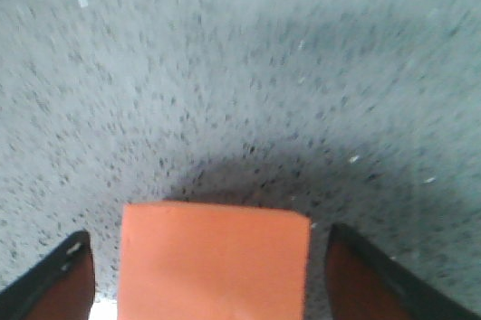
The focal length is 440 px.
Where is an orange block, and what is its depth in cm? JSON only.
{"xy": [212, 283], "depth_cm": 13.8}
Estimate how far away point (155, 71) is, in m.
0.21
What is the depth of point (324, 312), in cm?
19.2
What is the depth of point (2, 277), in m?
0.20
